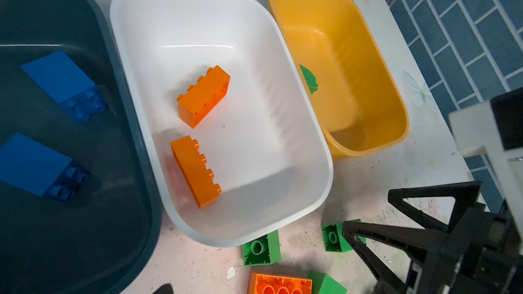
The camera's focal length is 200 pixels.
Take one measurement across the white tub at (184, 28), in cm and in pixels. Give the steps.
Real span ~ 16.3 cm
Edges: (141, 128), (299, 78)
Span in the image = sqrt((299 - 141)**2 + (128 - 78)**2) = 166 px
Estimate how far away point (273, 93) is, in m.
0.26
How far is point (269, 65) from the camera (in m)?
0.26
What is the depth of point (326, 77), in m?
0.34
